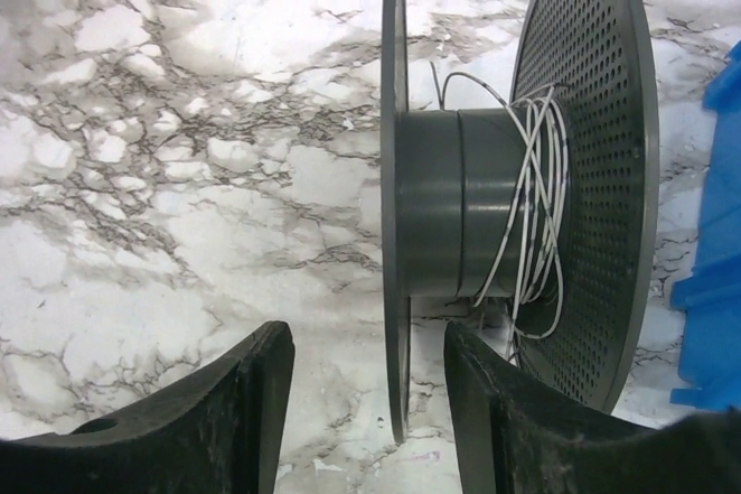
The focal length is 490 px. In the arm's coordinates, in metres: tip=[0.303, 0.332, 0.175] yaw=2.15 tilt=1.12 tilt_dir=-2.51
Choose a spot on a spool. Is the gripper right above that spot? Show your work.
Spool: pixel (451, 150)
Spot straight below the gripper: (400, 364)
Gap right in the picture ≈ 0.029 m
Gap up in the picture ≈ 0.067 m
Picture right, in the arm's axes = (cos(yaw), sin(yaw)) = (cos(2.15), sin(2.15)) = (-0.547, 0.837)
Picture up, in the arm's axes = (-sin(yaw), cos(yaw)) = (-0.837, -0.547)
Move = gap right × picture right + gap up × picture up = 0.029 × (-0.547, 0.837) + 0.067 × (-0.837, -0.547) = (-0.072, -0.012) m
New position = tip + move = (0.303, 0.332) + (-0.072, -0.012) = (0.231, 0.320) m
Length of the move = √((-0.072)² + (-0.012)²) = 0.073 m
Lined up (within 0.02 m)? 0.073 ≥ 0.02, so no
